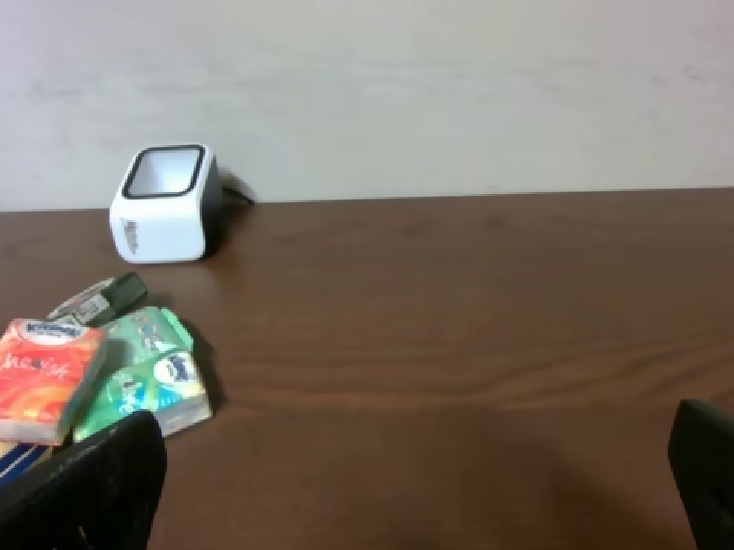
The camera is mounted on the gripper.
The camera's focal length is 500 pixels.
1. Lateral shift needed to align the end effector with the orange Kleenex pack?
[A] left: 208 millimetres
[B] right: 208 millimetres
[A] left: 208 millimetres
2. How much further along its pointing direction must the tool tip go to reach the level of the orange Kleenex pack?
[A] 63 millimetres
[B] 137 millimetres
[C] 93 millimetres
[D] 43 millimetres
[B] 137 millimetres
